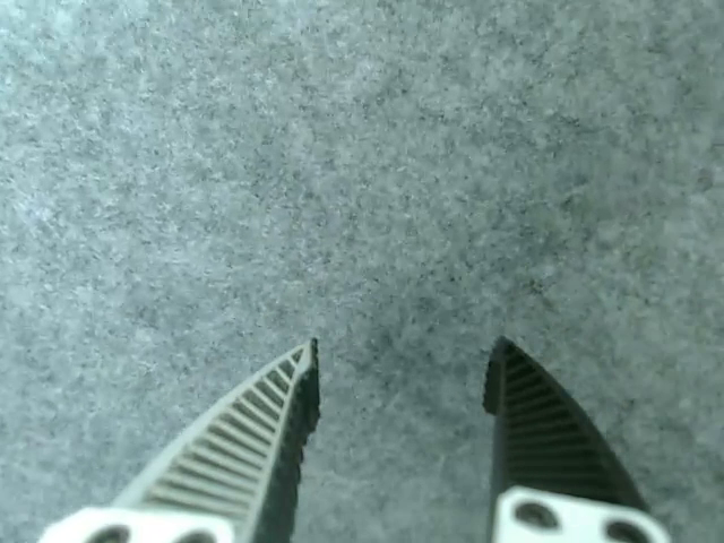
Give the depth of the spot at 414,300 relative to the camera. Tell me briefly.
Around 16.7 centimeters.
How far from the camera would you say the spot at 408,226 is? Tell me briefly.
Roughly 16.6 centimeters.
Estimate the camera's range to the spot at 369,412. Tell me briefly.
About 16.8 centimeters.
